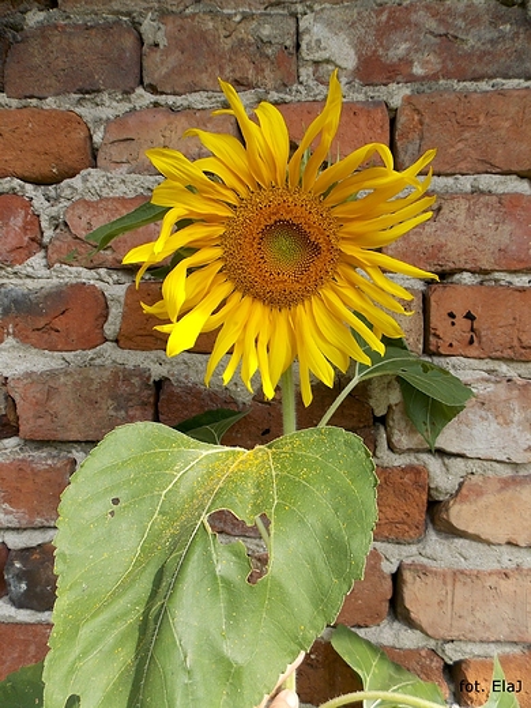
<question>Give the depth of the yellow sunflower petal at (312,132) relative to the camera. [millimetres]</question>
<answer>It's 608 mm away.</answer>
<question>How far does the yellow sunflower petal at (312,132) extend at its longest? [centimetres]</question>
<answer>8.5 cm, roughly.</answer>
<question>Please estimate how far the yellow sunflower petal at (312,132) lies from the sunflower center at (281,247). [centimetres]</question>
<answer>The distance is about 9.0 cm.</answer>
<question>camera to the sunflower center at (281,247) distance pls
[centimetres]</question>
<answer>65.8 cm from the camera.</answer>
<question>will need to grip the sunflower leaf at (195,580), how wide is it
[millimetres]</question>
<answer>Something like 239 mm.</answer>
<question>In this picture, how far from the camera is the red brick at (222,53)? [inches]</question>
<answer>Somewhere near 31.3 in.</answer>
